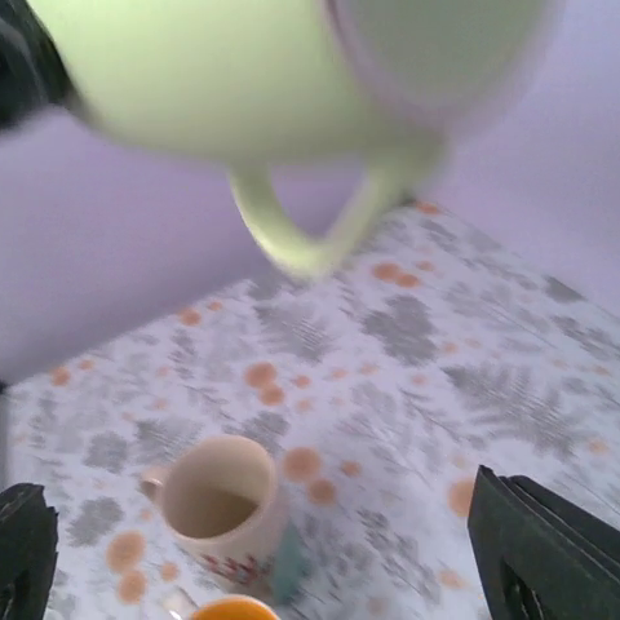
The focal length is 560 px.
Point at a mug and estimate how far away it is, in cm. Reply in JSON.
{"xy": [217, 494], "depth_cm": 46.1}
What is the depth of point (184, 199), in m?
0.811
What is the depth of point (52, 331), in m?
0.856
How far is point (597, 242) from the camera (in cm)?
59.2
